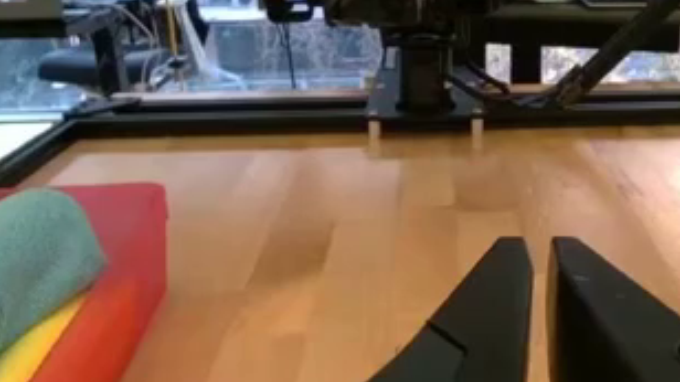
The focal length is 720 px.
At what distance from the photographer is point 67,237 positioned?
393mm

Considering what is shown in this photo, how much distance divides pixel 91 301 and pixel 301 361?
0.111 meters

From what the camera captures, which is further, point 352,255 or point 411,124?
point 411,124

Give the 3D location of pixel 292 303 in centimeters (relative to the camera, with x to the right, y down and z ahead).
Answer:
(-2.7, 7.0, 46.9)

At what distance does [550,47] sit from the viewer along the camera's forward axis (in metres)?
1.078

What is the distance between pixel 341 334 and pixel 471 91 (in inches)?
16.92

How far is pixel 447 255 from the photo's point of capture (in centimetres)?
50.6

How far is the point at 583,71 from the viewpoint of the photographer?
729mm

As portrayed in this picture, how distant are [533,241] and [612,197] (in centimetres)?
10.8

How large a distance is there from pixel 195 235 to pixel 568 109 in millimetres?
419

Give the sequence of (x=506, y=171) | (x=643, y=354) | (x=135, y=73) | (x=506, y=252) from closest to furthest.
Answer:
1. (x=643, y=354)
2. (x=506, y=252)
3. (x=506, y=171)
4. (x=135, y=73)

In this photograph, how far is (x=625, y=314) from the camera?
0.240 feet

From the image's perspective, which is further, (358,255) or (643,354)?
(358,255)

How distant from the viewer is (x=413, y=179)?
0.638m

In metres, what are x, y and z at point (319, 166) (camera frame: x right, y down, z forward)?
(-0.016, -0.023, 0.685)

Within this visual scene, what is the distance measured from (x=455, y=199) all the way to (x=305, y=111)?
0.270 meters

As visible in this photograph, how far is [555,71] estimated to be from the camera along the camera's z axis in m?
1.106

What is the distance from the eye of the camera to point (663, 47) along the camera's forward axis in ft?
3.095

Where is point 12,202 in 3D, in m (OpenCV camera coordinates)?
(-0.164, 0.005, 0.403)

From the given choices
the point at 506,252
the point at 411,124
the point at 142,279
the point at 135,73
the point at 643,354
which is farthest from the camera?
the point at 135,73

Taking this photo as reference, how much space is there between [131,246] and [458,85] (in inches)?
17.76

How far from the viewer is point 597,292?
7.9 cm

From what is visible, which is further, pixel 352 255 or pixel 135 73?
pixel 135 73
